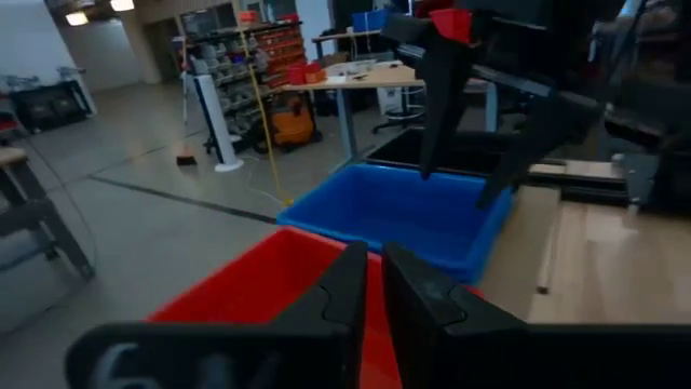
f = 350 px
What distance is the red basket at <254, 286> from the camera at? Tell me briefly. The red basket at <254, 286> is at a depth of 0.24 m.
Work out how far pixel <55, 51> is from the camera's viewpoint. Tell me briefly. Measured from the camera, pixel <55, 51> is 4.84 m away.
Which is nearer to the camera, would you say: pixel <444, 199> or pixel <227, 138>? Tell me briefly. Pixel <444, 199> and pixel <227, 138> differ in depth, and the closer of them is pixel <444, 199>.
